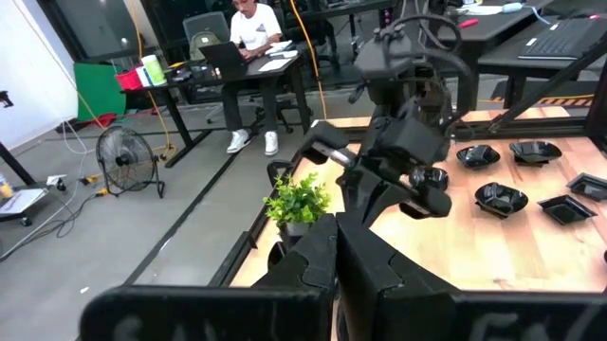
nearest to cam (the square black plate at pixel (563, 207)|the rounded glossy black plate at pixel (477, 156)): square black plate
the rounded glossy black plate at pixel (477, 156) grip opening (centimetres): 5.4
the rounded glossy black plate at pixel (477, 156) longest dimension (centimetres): 8.2
